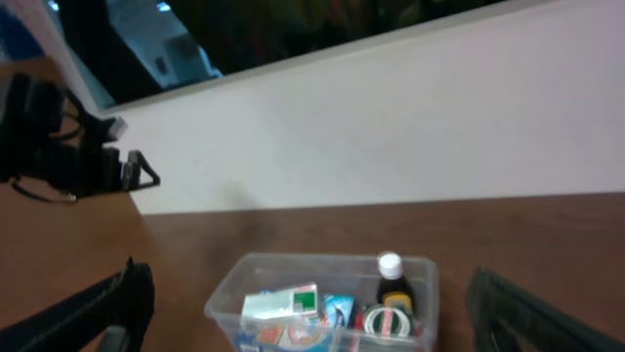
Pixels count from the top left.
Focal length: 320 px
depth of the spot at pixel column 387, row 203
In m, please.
About 0.774 meters from the camera.
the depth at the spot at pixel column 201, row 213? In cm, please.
It's 101.9 centimeters away.
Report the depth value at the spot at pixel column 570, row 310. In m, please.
Looks like 0.416 meters.
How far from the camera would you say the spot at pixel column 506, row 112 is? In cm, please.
It's roughly 59.9 centimeters from the lens.
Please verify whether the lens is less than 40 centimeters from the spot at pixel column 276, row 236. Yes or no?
No
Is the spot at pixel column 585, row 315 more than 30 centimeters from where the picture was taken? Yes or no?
Yes
